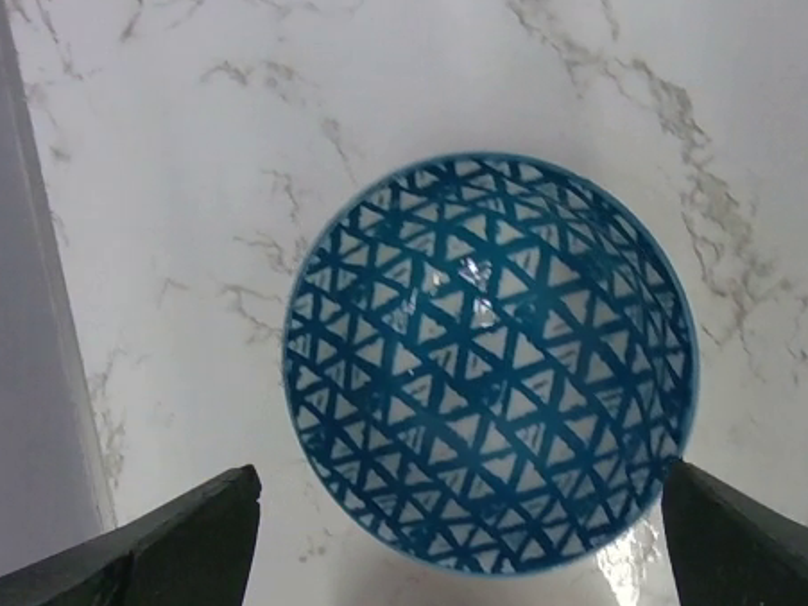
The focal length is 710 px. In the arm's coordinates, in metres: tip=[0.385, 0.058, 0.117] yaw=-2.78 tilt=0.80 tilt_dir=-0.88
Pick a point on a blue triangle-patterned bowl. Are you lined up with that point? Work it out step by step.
Blue triangle-patterned bowl: at (489, 368)
Spot straight below the gripper: (547, 413)
Gap right in the picture ≈ -0.020 m
Gap up in the picture ≈ 0.014 m
Picture right, in the arm's axes = (cos(yaw), sin(yaw)) = (cos(-2.78), sin(-2.78)) = (-0.935, -0.354)
Picture up, in the arm's axes = (-sin(yaw), cos(yaw)) = (0.354, -0.935)
Move = gap right × picture right + gap up × picture up = -0.020 × (-0.935, -0.354) + 0.014 × (0.354, -0.935) = (0.024, -0.006) m
Goal = tip + move = (0.385, 0.058) + (0.024, -0.006) = (0.409, 0.052) m
Distance to move = √(0.024² + (-0.006)²) = 0.025 m
Lined up (within 0.02 m)? 0.025 ≥ 0.02, so no
